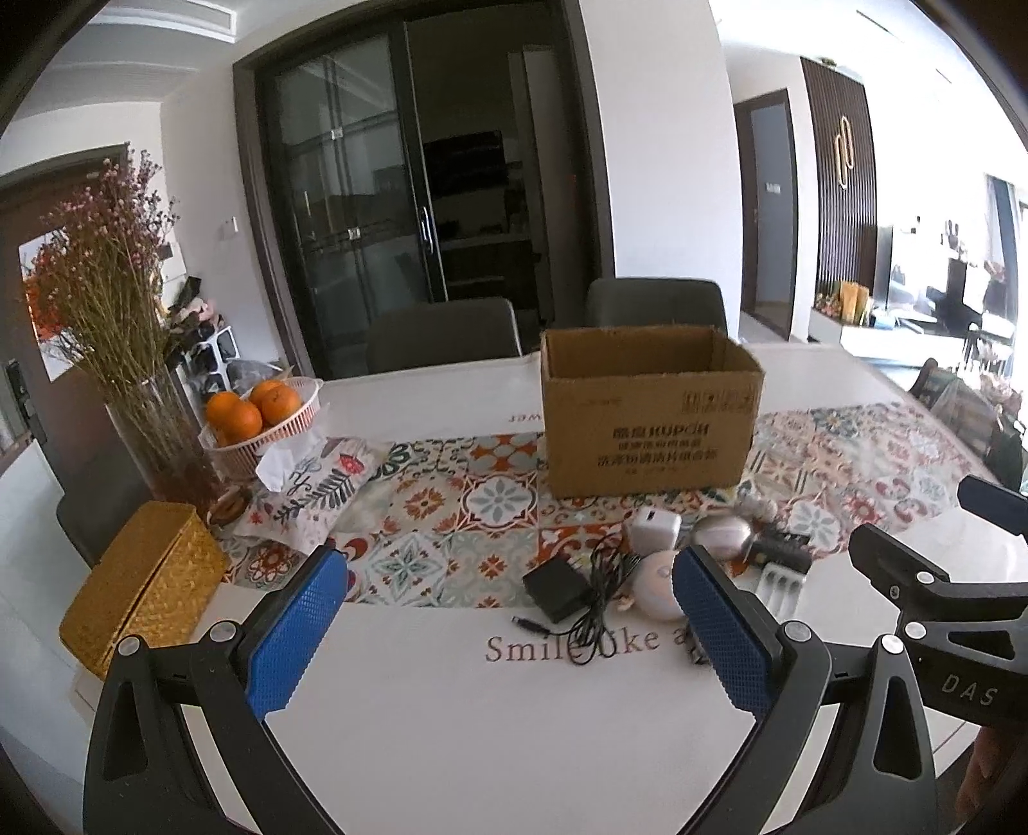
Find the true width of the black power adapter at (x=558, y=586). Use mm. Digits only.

50

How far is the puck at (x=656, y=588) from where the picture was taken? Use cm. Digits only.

30.2

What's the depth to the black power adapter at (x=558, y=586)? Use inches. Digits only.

12.8

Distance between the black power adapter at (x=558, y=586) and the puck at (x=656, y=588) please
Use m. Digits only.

0.086

